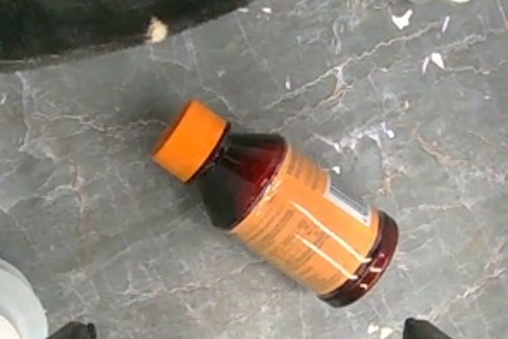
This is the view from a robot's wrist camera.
The photo places the bottle located at column 278, row 203 at a depth of 11 in.
The distance from the camera to the orange cap comes out to 11 in.
The actual length of the bottle located at column 278, row 203 is close to 4 in.
